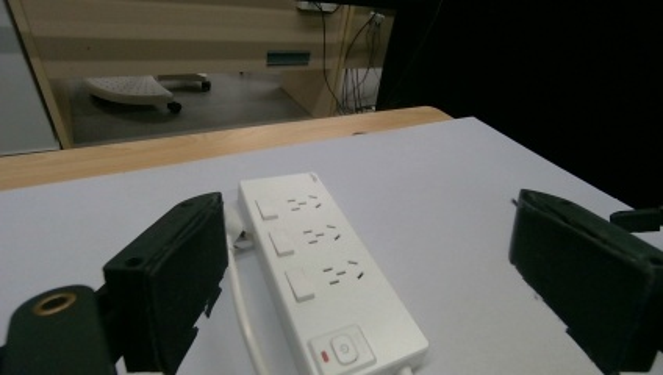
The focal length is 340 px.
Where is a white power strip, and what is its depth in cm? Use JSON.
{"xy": [352, 332], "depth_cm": 23.0}
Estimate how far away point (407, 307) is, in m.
0.285
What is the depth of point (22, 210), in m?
0.301
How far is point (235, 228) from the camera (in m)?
0.279
